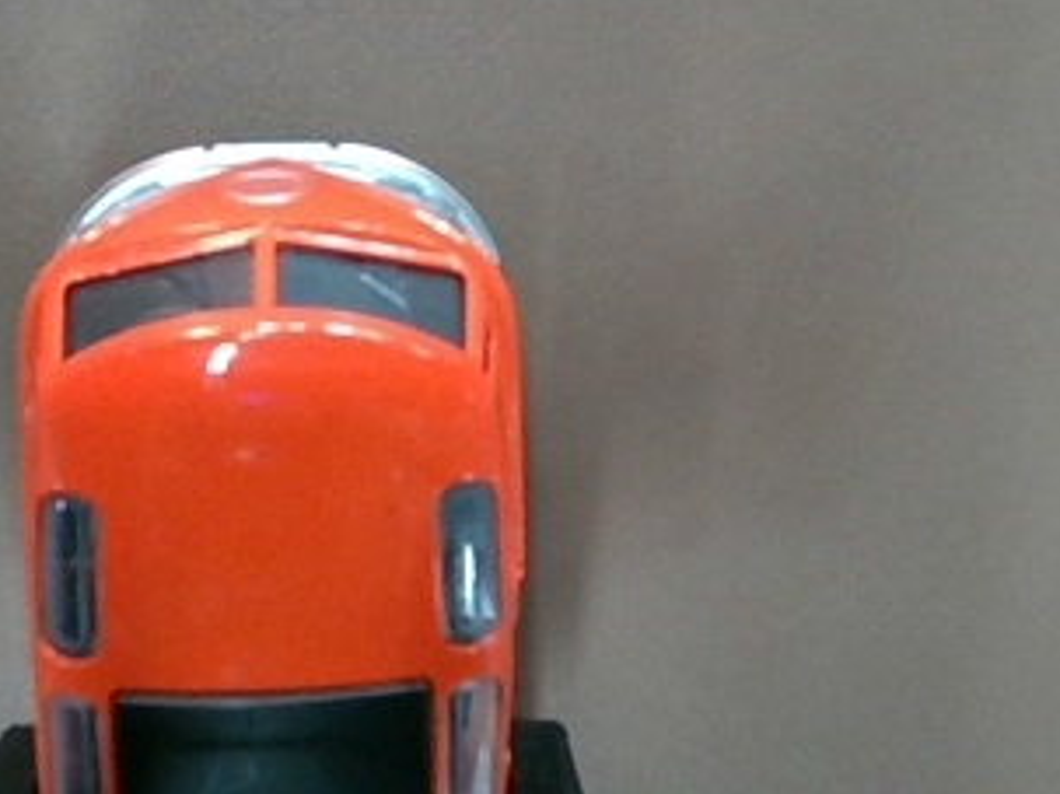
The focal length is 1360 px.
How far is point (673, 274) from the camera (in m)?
0.166
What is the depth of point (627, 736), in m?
0.174
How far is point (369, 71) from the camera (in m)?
0.162
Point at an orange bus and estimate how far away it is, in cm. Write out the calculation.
Pixel: (271, 362)
Edges: (33, 624), (516, 624)
Apparent span = 516 - 33 = 483 px
Actual span ≈ 4.3 cm
Distance from the camera = focal length · actual span / apparent span = 1360 · 4.3 / 483 = 12.1 cm
